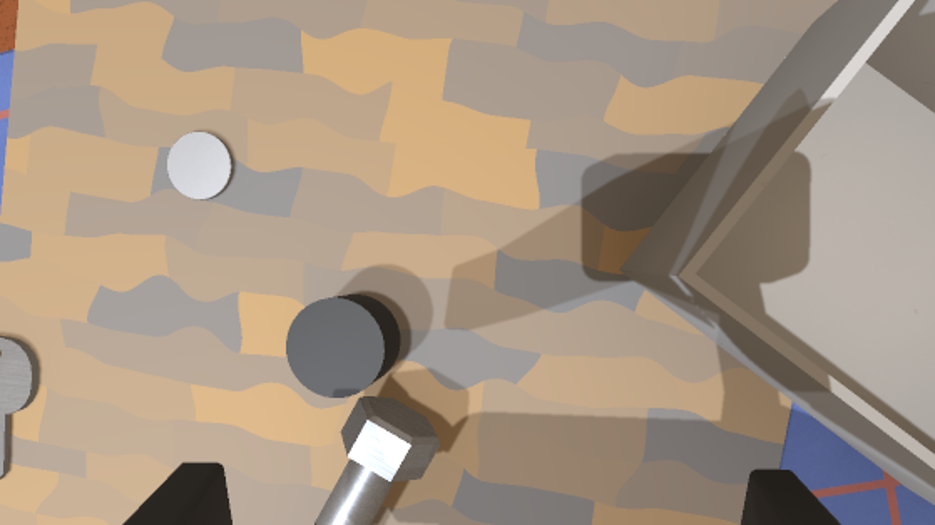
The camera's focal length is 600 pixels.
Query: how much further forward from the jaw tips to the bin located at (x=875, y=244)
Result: Approximately 0.071 metres
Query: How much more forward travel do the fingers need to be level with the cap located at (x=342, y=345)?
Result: Approximately 0.060 metres
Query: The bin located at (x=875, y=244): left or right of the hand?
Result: Right
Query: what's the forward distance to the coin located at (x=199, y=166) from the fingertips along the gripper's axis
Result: Approximately 0.097 metres
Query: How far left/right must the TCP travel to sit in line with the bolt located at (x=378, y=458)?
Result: 0.031 metres left
